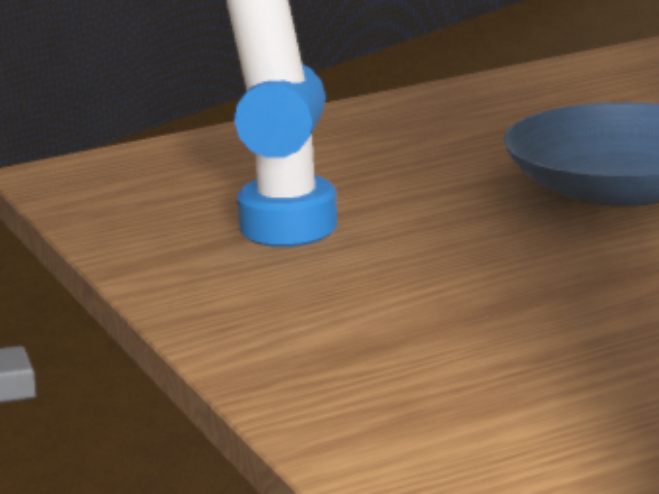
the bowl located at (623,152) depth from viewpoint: 132.6 cm
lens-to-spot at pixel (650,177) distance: 117.4 cm
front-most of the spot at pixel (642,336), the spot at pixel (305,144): the spot at pixel (642,336)
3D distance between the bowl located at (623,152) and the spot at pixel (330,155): 25.0 cm
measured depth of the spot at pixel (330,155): 138.6 cm
